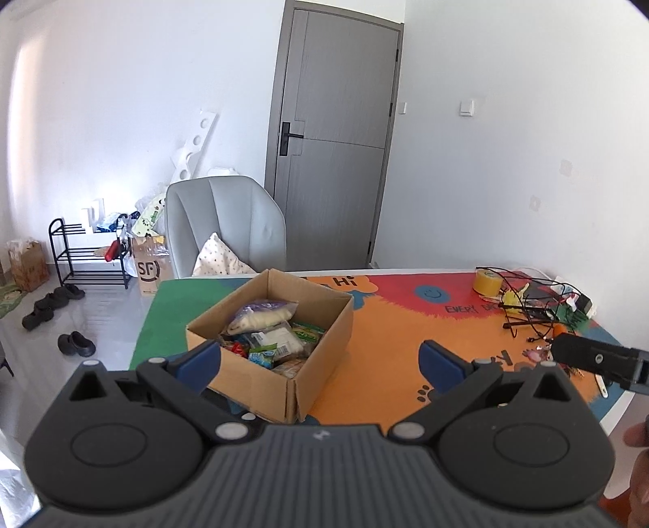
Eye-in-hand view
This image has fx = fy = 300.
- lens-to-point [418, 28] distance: 5 feet.
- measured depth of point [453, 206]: 5 feet.
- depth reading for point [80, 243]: 6 feet.
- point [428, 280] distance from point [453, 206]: 3 feet.
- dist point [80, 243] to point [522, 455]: 8 feet.
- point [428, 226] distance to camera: 6 feet.
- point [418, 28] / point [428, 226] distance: 5 feet.
